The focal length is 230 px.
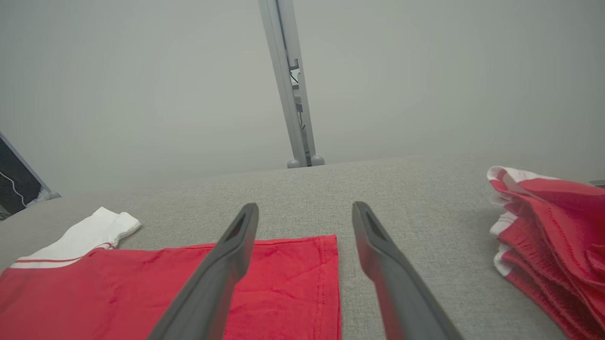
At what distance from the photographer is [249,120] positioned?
2.171 feet

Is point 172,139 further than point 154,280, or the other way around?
point 172,139

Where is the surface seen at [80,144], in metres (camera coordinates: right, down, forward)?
(-0.734, -0.143, 0.758)

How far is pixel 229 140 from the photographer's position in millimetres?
702

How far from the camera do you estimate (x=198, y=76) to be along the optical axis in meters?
0.610

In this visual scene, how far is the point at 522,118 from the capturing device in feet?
1.869

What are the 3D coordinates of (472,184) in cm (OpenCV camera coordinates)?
(21.2, -0.3, 28.4)

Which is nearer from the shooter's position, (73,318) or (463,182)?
(73,318)

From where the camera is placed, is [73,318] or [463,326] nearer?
[463,326]

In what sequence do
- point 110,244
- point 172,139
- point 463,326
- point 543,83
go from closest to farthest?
point 463,326
point 110,244
point 543,83
point 172,139

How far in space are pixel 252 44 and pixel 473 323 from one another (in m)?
0.641

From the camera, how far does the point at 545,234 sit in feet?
0.498

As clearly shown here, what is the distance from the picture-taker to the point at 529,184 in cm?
18.5

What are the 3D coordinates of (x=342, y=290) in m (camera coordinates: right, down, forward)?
(0.035, 0.086, 0.194)

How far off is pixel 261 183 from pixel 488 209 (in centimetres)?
29.4

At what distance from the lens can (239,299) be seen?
0.197m

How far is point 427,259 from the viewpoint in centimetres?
20.6

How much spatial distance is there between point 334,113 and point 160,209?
1.558ft

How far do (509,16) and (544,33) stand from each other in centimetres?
8.9

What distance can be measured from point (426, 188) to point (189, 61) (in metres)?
0.625

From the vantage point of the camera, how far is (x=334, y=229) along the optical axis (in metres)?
0.254

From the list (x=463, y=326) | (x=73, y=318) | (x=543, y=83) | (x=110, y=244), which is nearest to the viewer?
(x=463, y=326)

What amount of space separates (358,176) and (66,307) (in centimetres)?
36.2
